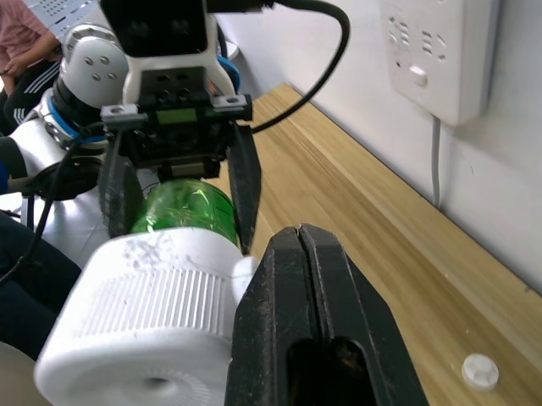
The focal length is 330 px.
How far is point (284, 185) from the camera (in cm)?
53.3
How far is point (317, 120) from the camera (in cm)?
59.7
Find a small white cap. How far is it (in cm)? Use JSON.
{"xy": [479, 371], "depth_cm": 28.7}
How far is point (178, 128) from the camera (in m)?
0.169
